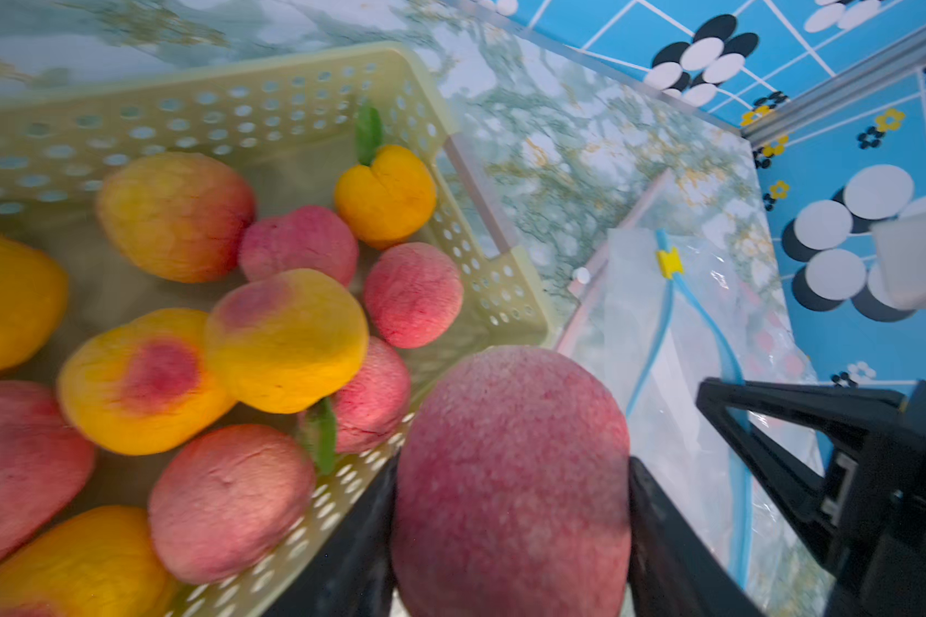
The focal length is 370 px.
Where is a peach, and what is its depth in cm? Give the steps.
Location: (139, 393)
Endpoints: (120, 327), (171, 447)
Size in the image = √((171 - 120)² + (447 - 327)²) = 130 px
True size ≈ 5.8 cm
Depth = focal length × true size / size in the image = 370 × 5.8 / 130 = 16.5 cm
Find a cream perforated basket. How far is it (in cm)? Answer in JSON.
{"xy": [264, 114], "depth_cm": 22.0}
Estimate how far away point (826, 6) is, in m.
0.473
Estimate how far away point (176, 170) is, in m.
0.191
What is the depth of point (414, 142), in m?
0.272
